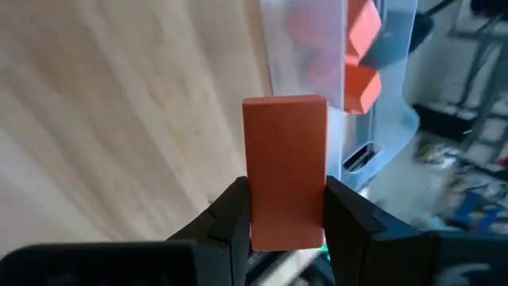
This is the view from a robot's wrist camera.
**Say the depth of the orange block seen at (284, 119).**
Somewhere near 8.6 cm.

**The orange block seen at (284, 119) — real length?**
around 5.7 cm

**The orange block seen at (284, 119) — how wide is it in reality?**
Somewhere near 2.7 cm.

